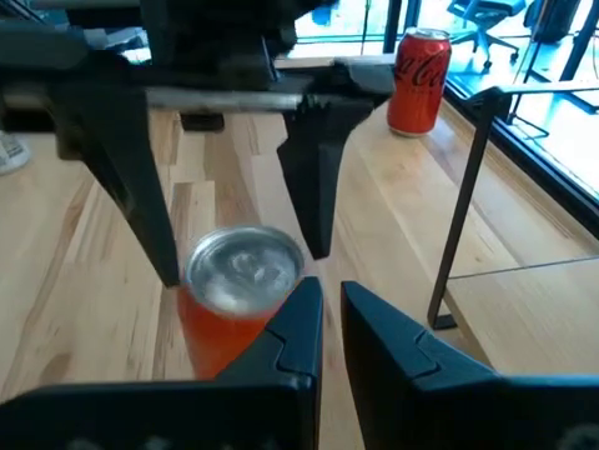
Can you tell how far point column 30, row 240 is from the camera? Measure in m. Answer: Its depth is about 0.372 metres.
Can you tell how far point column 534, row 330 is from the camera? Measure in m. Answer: Its depth is about 0.254 metres.
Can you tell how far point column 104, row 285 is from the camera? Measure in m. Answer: Its depth is about 0.333 metres.
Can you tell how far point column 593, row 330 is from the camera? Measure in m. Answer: Its depth is about 0.254 metres.
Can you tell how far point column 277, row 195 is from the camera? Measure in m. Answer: Its depth is about 0.436 metres.
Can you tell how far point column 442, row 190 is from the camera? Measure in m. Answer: Its depth is about 0.448 metres.
